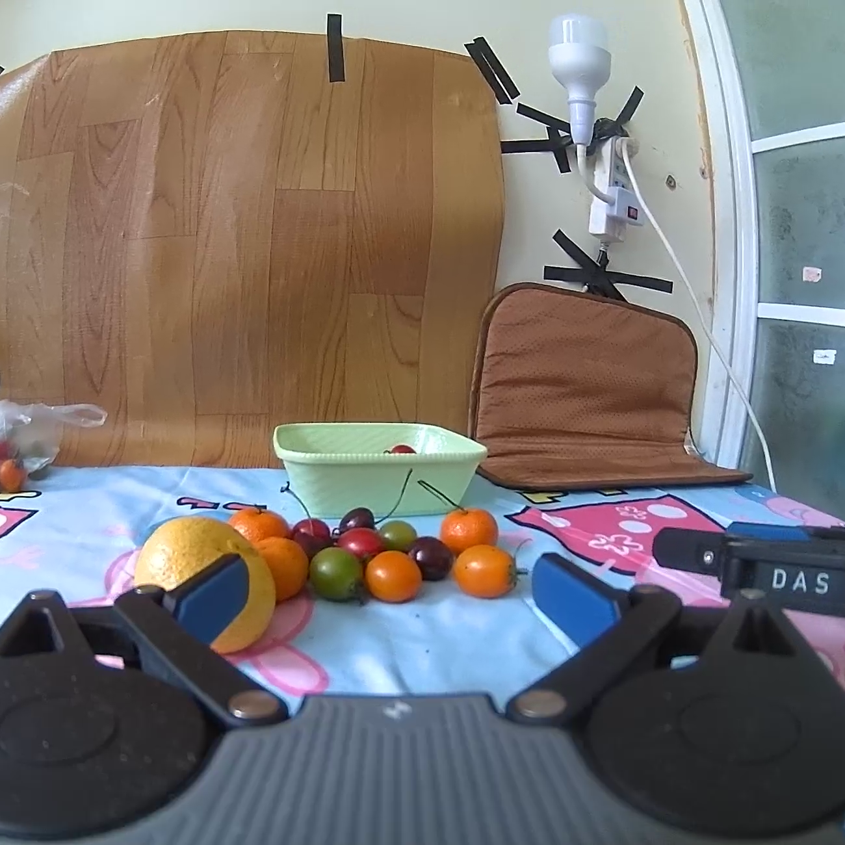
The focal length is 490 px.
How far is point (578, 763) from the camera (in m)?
0.05
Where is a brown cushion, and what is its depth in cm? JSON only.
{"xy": [581, 389], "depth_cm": 61.0}
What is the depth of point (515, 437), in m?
0.60
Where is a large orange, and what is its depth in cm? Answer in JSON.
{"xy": [188, 544], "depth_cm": 19.0}
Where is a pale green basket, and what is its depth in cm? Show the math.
Location: (339, 467)
Edges: (286, 471), (476, 467)
Size in pixels = √((476 − 286)² + (471 − 467)²) = 190 px
Actual size ≈ 15.1 cm
Depth = focal length × actual size ÷ size in pixels = 490 × 15.1 ÷ 190 = 38.9 cm
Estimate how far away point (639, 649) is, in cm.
7.1
